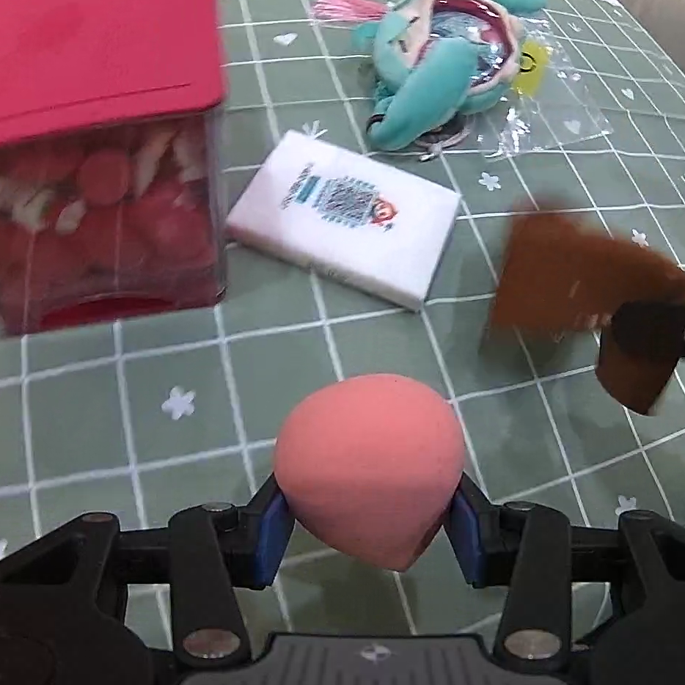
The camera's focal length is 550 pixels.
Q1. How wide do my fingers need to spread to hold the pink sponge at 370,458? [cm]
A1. about 4.2cm

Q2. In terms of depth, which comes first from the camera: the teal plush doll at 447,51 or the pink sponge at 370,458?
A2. the pink sponge

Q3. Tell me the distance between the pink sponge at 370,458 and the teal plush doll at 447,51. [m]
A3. about 0.235m

